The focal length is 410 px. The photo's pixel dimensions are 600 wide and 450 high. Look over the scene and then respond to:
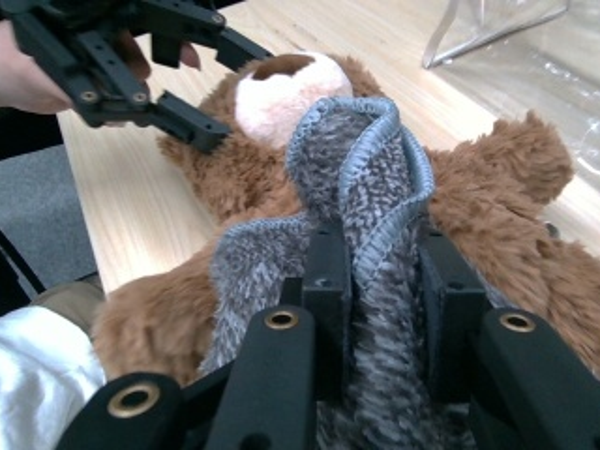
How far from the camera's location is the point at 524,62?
0.386m

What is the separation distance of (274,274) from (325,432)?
0.142ft

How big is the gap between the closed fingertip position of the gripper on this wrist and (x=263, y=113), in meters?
0.124

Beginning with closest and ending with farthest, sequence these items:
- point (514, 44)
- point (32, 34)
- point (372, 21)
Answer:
point (32, 34), point (514, 44), point (372, 21)

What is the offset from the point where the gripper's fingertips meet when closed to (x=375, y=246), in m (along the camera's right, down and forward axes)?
(-0.002, -0.002, -0.023)

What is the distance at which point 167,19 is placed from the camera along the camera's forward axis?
0.241 m

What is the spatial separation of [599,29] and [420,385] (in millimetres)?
506

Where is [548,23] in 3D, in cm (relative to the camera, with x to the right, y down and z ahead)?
(27.7, -22.5, 42.9)

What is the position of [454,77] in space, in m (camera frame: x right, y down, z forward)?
(0.152, -0.144, 0.387)

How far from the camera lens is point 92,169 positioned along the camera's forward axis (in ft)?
1.234

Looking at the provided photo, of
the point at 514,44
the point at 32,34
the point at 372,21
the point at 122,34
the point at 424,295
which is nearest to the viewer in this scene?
the point at 424,295

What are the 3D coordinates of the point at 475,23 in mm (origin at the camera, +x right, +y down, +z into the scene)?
(201, -232, 450)

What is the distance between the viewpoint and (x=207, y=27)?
24.2 centimetres

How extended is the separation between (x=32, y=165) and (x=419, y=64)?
1600mm

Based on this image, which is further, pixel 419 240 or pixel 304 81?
pixel 304 81

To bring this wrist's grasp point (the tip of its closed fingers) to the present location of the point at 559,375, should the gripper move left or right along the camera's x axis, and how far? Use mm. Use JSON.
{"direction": "right", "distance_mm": 17}

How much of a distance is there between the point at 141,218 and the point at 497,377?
31.0 cm

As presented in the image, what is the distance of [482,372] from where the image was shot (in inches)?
2.54

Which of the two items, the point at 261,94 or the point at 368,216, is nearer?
the point at 368,216

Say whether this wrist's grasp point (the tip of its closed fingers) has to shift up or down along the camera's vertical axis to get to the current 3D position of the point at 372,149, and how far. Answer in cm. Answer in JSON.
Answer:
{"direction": "up", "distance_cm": 2.7}

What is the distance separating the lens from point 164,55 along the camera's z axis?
0.270m

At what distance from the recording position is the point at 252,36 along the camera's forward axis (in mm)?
504

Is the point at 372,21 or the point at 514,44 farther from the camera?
the point at 372,21

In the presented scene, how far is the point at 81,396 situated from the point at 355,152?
0.303m

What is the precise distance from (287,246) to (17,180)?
173.6cm

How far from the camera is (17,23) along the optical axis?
205 mm

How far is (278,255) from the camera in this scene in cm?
11.7
